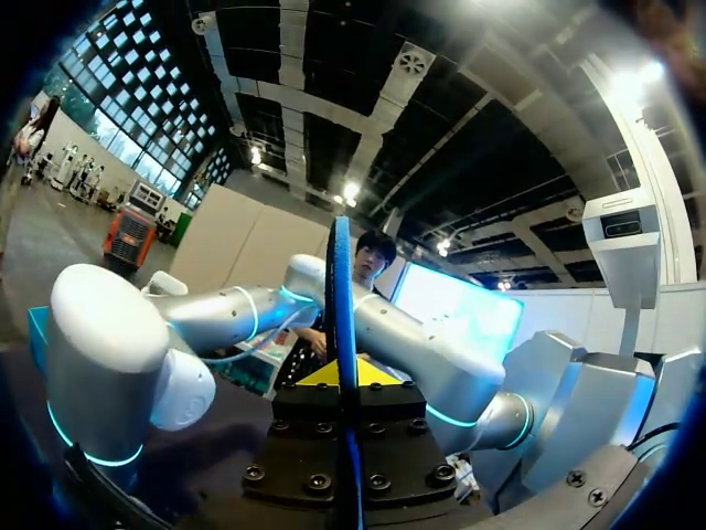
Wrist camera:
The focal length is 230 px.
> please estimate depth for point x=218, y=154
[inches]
303.8
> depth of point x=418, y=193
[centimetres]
693.5
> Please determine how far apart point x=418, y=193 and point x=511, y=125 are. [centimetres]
377.4
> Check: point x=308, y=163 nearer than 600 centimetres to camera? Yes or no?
No.
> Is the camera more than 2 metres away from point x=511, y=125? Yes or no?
Yes.
